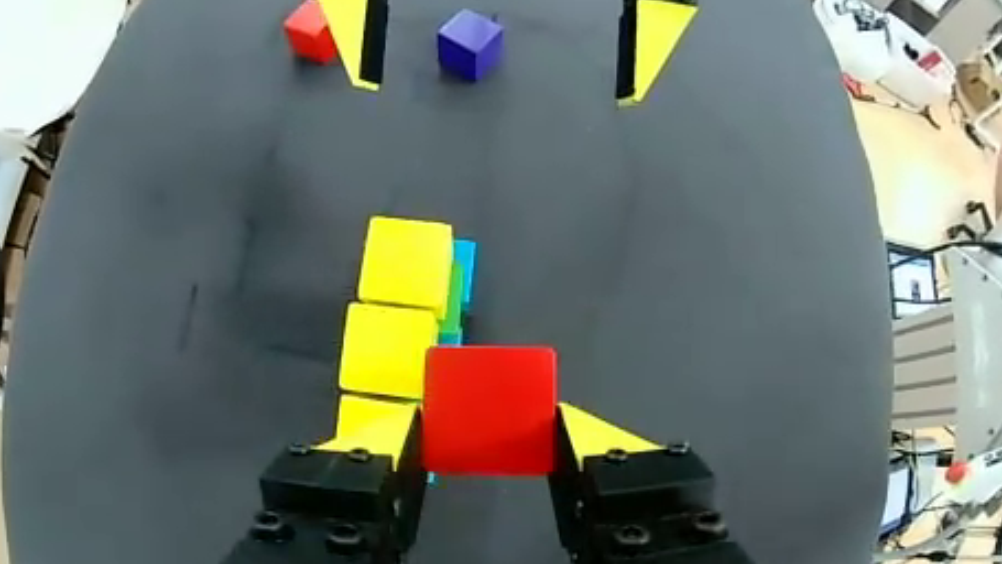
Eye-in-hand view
The yellow cube at (408, 256) is approximately 32 mm in width.
Measured across, the red cube at (492, 395) comes to 32 mm.
The yellow cube at (408, 256) appears at a camera distance of 163 mm.
